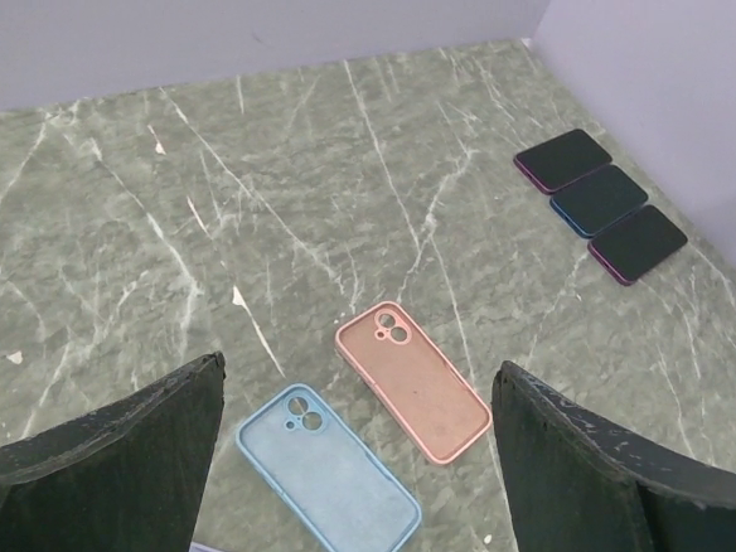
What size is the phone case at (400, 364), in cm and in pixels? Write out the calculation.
Actual size ≈ 15.6 cm
Opposite edges: (359, 315), (469, 446)
Size in the image = √((469 - 359)² + (446 - 315)²) = 171 px
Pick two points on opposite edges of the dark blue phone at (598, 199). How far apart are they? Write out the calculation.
Actual size ≈ 7.1 cm
Opposite edges: (585, 177), (613, 222)
Size in the image = √((613 - 585)² + (222 - 177)²) = 53 px
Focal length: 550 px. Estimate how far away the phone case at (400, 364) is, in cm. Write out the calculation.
Distance from the camera = focal length · actual size / size in the image = 550 · 15.6 / 171 = 50.2 cm
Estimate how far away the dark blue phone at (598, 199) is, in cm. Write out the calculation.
Distance from the camera = focal length · actual size / size in the image = 550 · 7.1 / 53 = 73.7 cm
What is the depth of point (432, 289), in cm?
55.7
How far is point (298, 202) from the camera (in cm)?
57.0
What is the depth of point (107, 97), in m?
0.575
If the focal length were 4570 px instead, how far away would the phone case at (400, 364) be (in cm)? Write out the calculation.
Distance from the camera = focal length · actual size / size in the image = 4570 · 15.6 / 171 = 416.9 cm
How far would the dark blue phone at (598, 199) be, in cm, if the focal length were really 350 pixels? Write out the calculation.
Distance from the camera = focal length · actual size / size in the image = 350 · 7.1 / 53 = 46.9 cm
